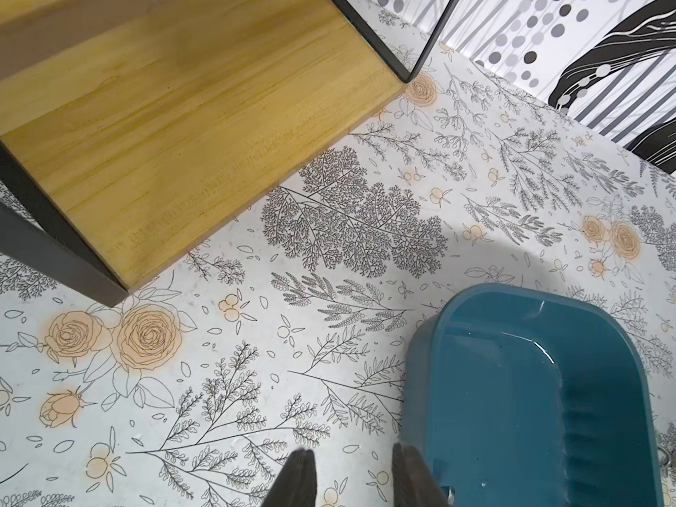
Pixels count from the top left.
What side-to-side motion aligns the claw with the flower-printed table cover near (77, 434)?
Left: 15.4cm.
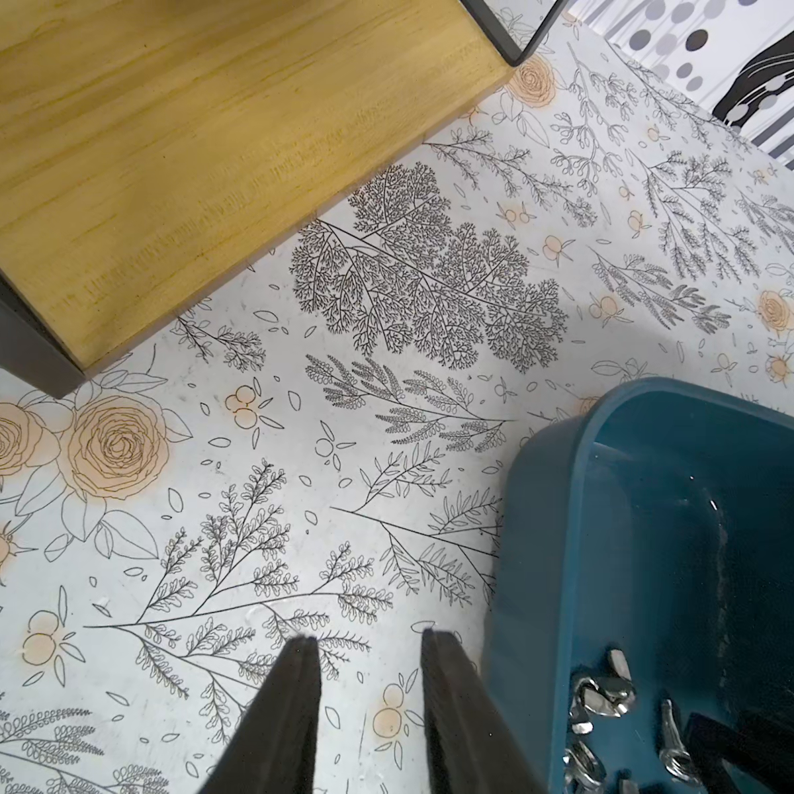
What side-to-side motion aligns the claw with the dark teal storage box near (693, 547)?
Right: 18.3cm.
